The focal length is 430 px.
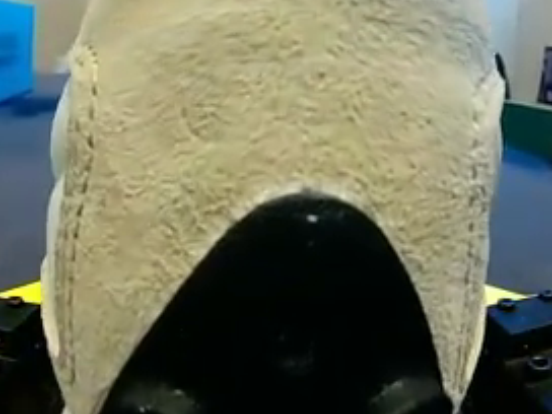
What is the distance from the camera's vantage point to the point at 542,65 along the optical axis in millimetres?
2201

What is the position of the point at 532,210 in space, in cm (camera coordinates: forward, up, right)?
(27.8, -1.2, 18.8)

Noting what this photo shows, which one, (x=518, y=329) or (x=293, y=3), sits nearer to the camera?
(x=293, y=3)

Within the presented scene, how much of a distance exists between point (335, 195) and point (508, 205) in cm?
28.4

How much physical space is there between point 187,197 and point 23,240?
0.17 metres

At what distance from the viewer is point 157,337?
0.167 feet

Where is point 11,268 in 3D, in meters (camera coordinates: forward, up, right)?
(0.160, -0.033, -0.112)

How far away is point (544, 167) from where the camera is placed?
39.8 centimetres

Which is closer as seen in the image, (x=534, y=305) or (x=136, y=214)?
(x=136, y=214)

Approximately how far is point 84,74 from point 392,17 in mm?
43

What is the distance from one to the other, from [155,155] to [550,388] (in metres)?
0.07

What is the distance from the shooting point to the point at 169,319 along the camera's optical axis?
0.05m

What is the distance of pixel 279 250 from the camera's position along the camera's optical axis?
4.9 cm

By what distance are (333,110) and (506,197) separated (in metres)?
0.30

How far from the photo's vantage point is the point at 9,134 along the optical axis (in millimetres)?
348

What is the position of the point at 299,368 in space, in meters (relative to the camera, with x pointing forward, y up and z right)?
(0.050, -0.020, 0.003)

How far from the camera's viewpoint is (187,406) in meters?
0.05

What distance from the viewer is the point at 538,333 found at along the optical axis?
0.232 ft

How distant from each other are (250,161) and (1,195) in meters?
0.24

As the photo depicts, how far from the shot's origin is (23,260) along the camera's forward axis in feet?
0.55
